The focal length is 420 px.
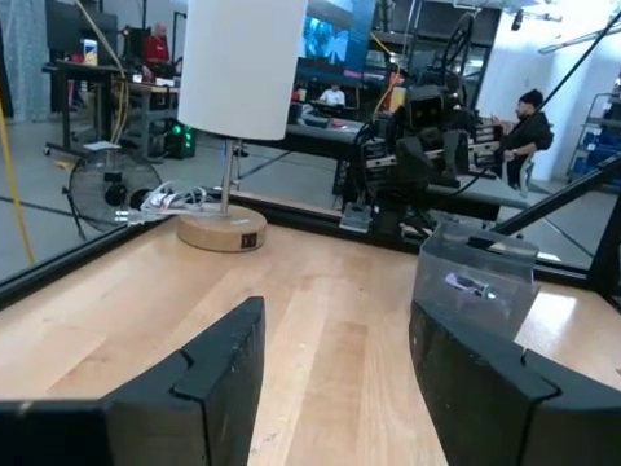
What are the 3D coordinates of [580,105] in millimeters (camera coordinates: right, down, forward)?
(2743, -1298, 4345)

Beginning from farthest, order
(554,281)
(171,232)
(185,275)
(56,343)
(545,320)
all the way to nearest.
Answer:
(554,281)
(171,232)
(545,320)
(185,275)
(56,343)

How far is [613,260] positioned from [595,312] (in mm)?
119

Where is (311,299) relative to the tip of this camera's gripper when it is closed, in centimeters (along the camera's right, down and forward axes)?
(-0.6, 6.2, 40.8)

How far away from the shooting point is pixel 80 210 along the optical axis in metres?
2.580

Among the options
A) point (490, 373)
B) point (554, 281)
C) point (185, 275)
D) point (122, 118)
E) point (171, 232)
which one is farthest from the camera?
point (122, 118)

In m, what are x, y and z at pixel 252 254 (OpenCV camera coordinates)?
(-0.086, 0.032, 0.620)

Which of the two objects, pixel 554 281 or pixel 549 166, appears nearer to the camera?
pixel 554 281

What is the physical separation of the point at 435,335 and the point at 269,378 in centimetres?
30.3

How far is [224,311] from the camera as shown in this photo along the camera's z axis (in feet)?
1.510

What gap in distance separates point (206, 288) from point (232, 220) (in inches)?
6.71

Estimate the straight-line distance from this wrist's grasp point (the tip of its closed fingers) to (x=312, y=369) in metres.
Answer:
0.299

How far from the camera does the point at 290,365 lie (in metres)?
0.388

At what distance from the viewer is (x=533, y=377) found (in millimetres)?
66

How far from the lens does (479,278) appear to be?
1.602ft

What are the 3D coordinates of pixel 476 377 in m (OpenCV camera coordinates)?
(0.029, 0.025, 0.074)

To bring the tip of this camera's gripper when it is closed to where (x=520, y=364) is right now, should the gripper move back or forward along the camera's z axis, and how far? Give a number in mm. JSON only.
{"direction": "back", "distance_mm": 39}

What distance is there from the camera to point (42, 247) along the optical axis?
7.597 ft

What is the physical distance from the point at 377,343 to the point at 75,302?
1.047ft

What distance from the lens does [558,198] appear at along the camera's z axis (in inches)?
26.65

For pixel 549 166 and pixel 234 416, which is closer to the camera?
pixel 234 416

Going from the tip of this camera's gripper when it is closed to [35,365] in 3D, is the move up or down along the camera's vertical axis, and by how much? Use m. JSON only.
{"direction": "down", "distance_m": 0.088}

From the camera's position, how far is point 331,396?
0.359 metres

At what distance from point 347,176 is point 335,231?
35.6cm

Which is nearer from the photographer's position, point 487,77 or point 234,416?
point 234,416

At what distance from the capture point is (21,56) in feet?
14.265
